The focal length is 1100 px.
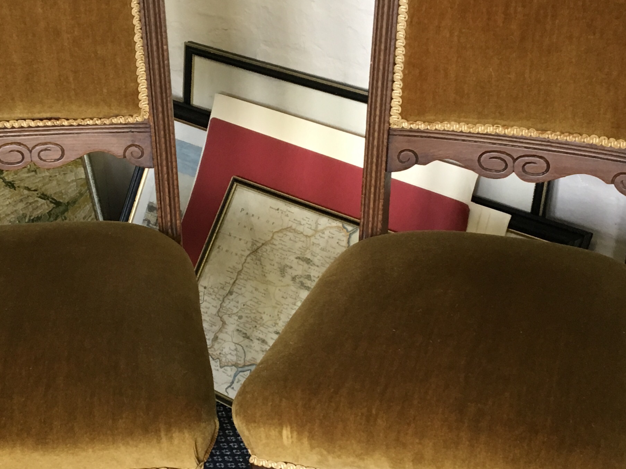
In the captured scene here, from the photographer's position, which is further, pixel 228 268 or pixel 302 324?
pixel 228 268

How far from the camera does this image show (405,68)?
5.41ft

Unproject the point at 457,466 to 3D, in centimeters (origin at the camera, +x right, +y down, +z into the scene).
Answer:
(17, 28, 132)

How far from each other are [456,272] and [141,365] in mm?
475

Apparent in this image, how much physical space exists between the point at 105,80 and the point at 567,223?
0.84 metres

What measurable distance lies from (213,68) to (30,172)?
45cm

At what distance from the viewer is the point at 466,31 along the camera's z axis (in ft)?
5.27

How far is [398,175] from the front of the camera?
207 cm

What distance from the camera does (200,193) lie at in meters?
2.32

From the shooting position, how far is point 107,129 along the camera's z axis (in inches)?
68.3

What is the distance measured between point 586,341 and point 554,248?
0.27m

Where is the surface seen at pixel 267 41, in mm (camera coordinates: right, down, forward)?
(-92, -389, 2237)

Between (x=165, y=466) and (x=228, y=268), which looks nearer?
(x=165, y=466)

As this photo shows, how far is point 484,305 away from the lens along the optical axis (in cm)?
150

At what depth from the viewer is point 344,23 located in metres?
2.11

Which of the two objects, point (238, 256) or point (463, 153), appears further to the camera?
point (238, 256)

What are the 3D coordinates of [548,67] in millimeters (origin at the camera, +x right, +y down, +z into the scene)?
(336, -238, 1593)

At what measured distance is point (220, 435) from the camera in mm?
2206

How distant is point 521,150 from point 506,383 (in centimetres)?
43

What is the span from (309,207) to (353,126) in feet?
0.59

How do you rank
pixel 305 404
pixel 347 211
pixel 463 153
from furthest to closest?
pixel 347 211 > pixel 463 153 > pixel 305 404

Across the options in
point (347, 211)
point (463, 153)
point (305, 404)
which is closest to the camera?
point (305, 404)

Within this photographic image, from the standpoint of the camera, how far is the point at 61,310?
4.95 feet
